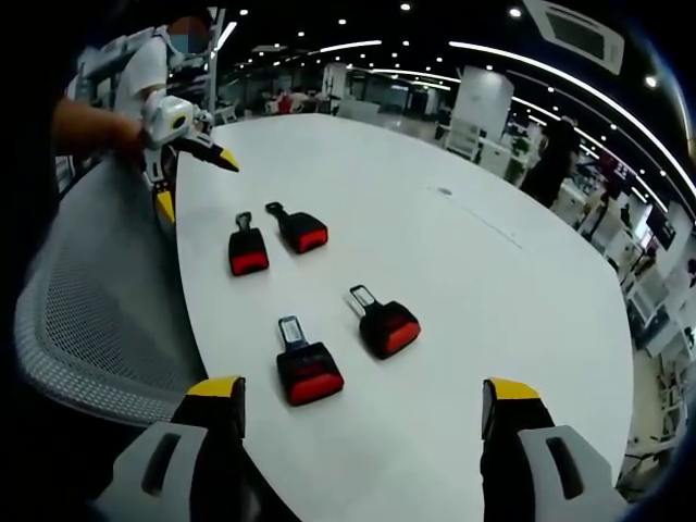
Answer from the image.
What is the depth value of pixel (374,132)? Use mm. Roughly is fine. Say it as you would aloud. one thousand one hundred seventeen millimetres
Depth ordering question: pixel (166,321) in front of pixel (243,115) relative to the camera? yes
What's the distance from my viewpoint to pixel (211,362)? Use mm. Roughly is fine. Say it as you would aloud. one hundred eighty-seven millimetres
Pick the farther one: pixel (193,348) or pixel (285,418). pixel (193,348)
Find the distance between pixel (475,349) and the camera. Use mm. Roughly is fine. Say it as you would aloud. two hundred forty millimetres
